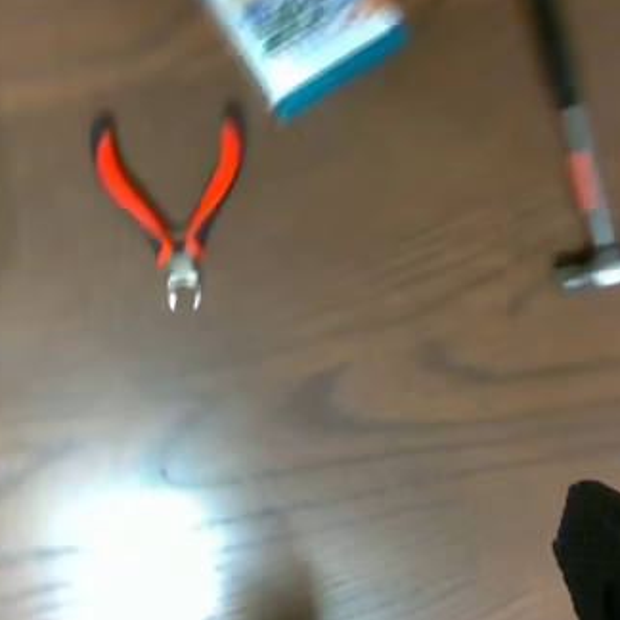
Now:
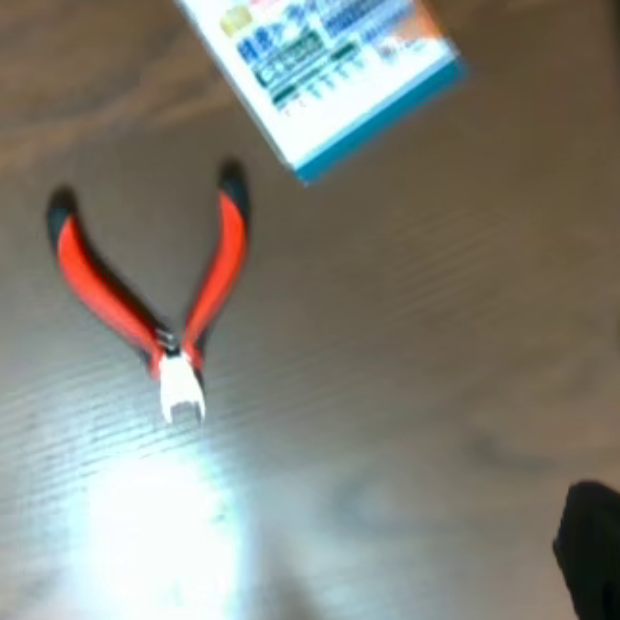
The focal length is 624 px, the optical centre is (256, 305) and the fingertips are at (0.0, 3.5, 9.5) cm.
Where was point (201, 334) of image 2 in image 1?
[201, 229]
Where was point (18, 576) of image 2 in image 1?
[38, 434]
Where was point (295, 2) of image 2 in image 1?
out of view
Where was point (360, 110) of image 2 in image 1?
[330, 60]
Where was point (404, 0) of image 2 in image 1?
out of view
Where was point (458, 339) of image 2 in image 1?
[412, 256]
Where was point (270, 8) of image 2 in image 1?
out of view
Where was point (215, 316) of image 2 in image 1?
[212, 215]
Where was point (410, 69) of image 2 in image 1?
[368, 32]
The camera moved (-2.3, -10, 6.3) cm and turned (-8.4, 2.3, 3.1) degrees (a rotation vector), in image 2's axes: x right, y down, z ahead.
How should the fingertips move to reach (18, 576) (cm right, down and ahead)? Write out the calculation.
In image 1: (38, 434)
Lens distortion: small
With the camera's turn undone = (38, 434) rotated by (8.4, -2.3, -3.1) degrees = (19, 354)
Parallax in y = 354 - 576 = -222 px
Pixels from centre = 354 - 305 = 49 px
Depth = (focal length * move down - pixels from centre * move ahead) / parallax = (624 * (-10) - 49 * 6.3) / (-222) = (-6240 - 308.7) / (-222) = -6548.7 / (-222) = 29.5 cm
Right of the camera ~ -11.4 cm
Down from the camera ~ 13.0 cm
From the fingertips = (right, down, depth) - fingertips = (-11.4, 13.0, 29.5) - (0.0, 3.5, 9.5) = (-11.4, 9.5, 20.0) cm
Between the fingers? no
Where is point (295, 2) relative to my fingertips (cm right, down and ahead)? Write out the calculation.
In image 1: out of view, so can't triangulate
Depth by eye ~ 22.6 cm
Right of the camera = (x - centre x) * depth / focal length = (295 - 256) * 22.6 / 624 = 1.4 cm
Down from the camera = (y - centre y) * depth / focal length = (2 - 305) * 22.6 / 624 = -11.0 cm
From the fingertips = (right, down, depth) - fingertips = (1.4, -11.0, 22.6) - (0.0, 3.5, 9.5) = (1.4, -14.5, 13.1) cm
Between the fingers? no
